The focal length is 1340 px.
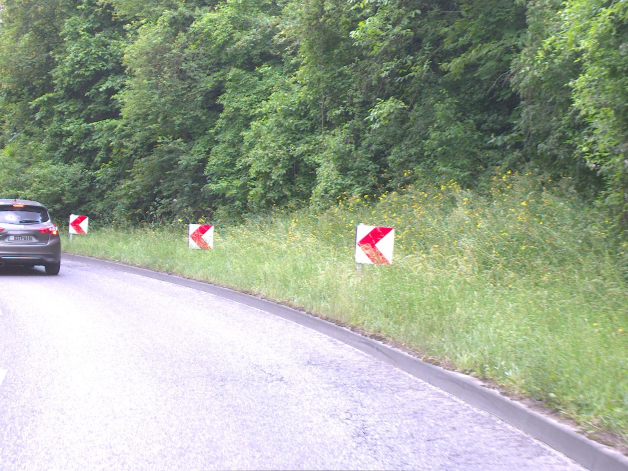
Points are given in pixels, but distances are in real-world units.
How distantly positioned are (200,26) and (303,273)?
57.4 ft

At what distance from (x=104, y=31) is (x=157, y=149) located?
17.4 ft

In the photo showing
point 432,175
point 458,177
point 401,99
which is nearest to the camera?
point 458,177

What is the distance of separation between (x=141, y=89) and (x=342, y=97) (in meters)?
13.2

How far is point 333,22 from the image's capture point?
2768 centimetres

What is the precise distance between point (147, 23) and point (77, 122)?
376 cm

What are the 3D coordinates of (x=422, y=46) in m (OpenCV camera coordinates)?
(2.04, -3.54, 25.39)

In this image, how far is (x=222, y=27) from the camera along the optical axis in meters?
32.3

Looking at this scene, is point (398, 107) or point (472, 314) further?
point (398, 107)

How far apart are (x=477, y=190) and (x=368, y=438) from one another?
1311 cm

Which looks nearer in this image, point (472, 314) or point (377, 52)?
point (472, 314)

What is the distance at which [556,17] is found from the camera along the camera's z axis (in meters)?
17.7

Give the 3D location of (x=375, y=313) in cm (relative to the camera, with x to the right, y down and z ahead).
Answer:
(70, 88, 1527)

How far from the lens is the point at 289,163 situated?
97.1 ft

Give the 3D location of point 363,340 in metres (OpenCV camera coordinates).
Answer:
(0.54, 1.14, 14.66)

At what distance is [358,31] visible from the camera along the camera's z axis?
1101 inches

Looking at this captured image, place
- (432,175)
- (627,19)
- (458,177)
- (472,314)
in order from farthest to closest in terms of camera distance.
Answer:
(432,175), (458,177), (627,19), (472,314)

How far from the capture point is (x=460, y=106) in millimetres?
23051

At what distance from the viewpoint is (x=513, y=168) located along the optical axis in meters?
22.1

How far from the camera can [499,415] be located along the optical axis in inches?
388

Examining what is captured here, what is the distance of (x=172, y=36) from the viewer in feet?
112

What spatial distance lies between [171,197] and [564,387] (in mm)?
27400

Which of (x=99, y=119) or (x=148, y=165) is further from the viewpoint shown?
(x=99, y=119)
